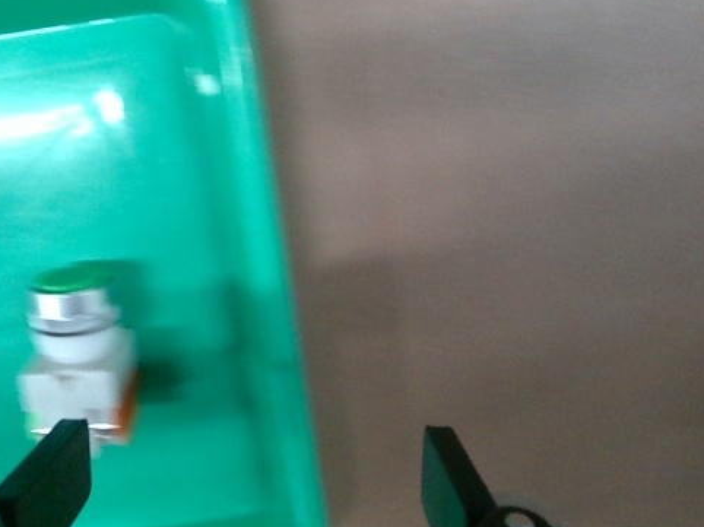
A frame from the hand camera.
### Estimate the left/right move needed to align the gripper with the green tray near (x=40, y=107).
Left 8.0 cm.

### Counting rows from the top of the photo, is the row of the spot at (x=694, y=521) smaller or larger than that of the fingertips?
Larger.

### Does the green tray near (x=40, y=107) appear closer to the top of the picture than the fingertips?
Yes.

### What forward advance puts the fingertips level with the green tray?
4.6 cm.

